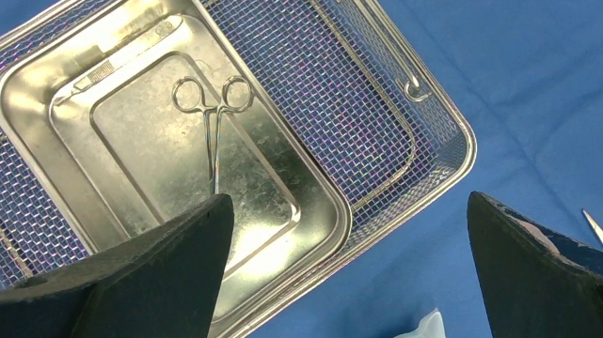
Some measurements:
<question>left/right distance from the fingertips to the steel pan located at (19, 104)
Answer in centimeters. Just the number. Count right as positive.</question>
<answer>-23.7</answer>
<question>How far is the steel pan located at (19, 104) beyond where the jaws currently end, along the gripper axis? Answer in centimeters. Just the number.</question>
<answer>13.1</answer>
